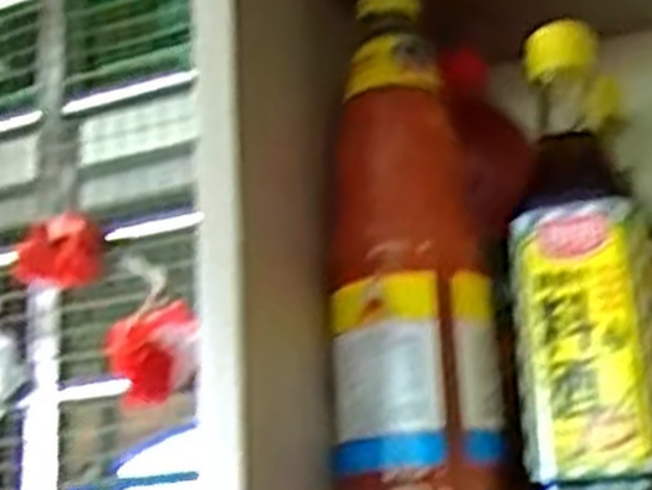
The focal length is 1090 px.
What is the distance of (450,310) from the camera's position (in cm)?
49.2

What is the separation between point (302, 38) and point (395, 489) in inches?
9.19

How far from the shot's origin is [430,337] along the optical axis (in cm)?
48.2

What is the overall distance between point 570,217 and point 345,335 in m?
0.117

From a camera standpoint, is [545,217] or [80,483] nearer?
[545,217]

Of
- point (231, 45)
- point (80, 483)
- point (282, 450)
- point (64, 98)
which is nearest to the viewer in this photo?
point (282, 450)

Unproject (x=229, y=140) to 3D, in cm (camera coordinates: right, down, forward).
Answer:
(-4.3, -4.7, 49.2)

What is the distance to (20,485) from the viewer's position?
873 millimetres

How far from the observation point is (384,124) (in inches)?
21.70

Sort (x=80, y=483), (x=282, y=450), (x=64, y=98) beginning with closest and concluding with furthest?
(x=282, y=450), (x=80, y=483), (x=64, y=98)

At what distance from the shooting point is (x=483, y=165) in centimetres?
60.9

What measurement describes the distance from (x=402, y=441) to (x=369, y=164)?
0.471ft

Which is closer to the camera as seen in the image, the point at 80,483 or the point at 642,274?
the point at 642,274

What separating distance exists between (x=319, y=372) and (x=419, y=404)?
5.4 centimetres

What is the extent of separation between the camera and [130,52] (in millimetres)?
1100

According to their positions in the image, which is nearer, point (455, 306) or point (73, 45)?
point (455, 306)

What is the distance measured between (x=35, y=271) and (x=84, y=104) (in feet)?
0.567

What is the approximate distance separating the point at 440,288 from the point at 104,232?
51.3 centimetres

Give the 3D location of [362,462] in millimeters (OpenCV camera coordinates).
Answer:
(16, 96, 484)

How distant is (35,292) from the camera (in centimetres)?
94.6

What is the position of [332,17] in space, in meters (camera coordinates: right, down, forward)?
(0.004, -0.123, 0.594)

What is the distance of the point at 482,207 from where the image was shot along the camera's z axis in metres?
0.589

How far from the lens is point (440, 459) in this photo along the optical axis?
467 mm
